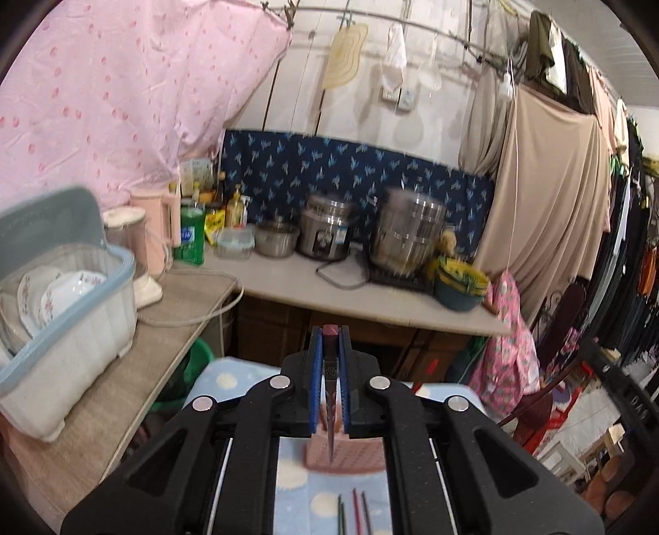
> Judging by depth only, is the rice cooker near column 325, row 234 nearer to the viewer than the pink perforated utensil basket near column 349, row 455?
no
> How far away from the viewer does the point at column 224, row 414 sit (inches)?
2.5 in
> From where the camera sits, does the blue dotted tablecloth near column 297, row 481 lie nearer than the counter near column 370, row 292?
yes
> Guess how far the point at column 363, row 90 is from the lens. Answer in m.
1.091 m
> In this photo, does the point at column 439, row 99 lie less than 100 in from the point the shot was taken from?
yes
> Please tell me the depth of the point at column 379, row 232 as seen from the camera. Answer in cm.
97.0 cm
